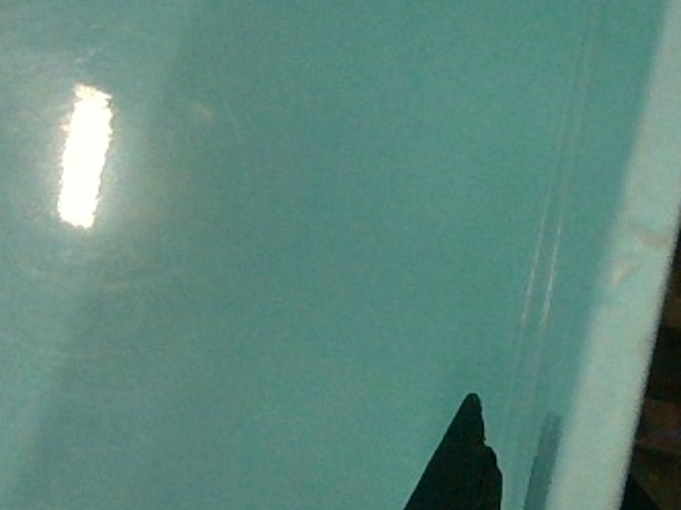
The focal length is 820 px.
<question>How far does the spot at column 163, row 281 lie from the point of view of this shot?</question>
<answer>Its depth is about 160 mm.</answer>
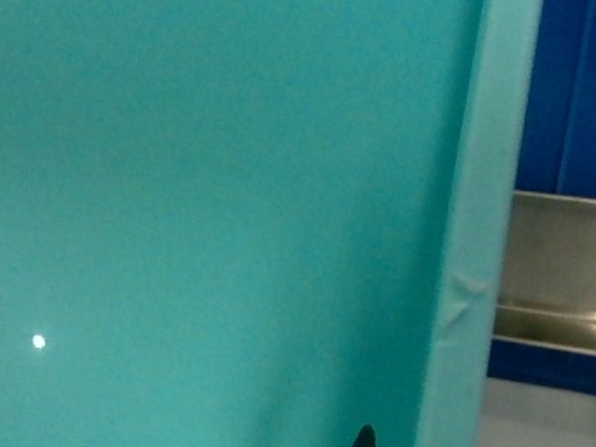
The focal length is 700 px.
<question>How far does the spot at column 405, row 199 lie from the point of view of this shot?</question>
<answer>Its depth is about 152 mm.</answer>
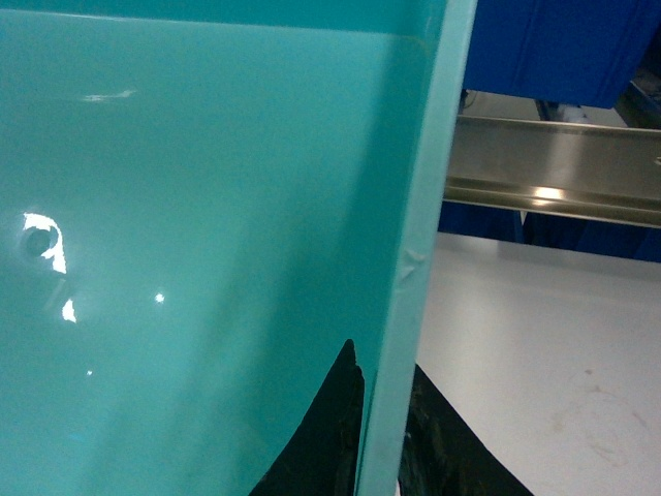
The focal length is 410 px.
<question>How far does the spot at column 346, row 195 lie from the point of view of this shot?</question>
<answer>Its depth is about 152 mm.</answer>
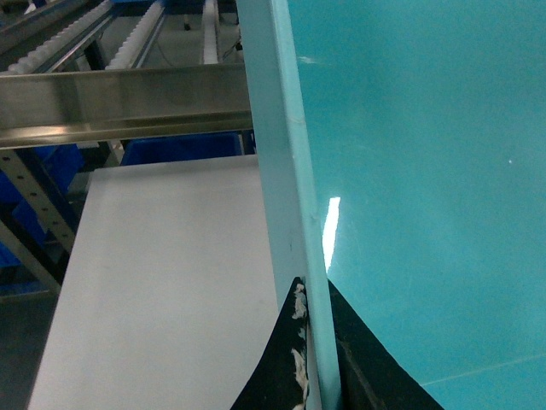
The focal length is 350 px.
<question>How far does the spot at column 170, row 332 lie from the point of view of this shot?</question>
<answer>Its depth is about 423 mm.</answer>
